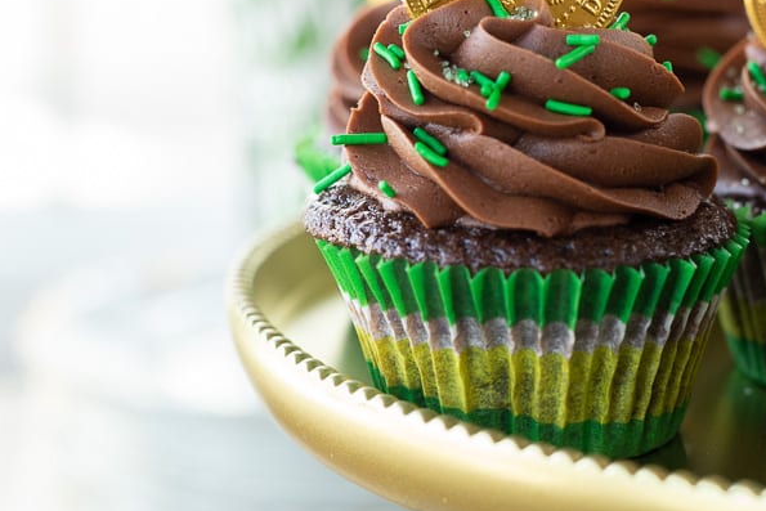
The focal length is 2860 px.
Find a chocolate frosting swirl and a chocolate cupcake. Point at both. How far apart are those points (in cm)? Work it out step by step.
Chocolate frosting swirl: at (524, 122), depth ≈ 46.8 cm
Chocolate cupcake: at (528, 225), depth ≈ 46.7 cm
Difference across the image ≈ 1.7 cm
Depth difference = 46.8 - 46.7 = 0.1 cm
Straight-line distance = √(difference across the image² + depth difference²) = √(1.7² + 0.1²) = 1.7 cm
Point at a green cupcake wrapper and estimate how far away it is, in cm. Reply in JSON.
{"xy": [541, 343], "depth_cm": 48.4}
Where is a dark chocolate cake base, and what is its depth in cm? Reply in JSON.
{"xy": [510, 247], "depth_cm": 47.1}
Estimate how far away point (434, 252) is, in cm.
47.5
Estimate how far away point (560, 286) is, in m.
0.47
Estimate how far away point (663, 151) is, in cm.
47.8
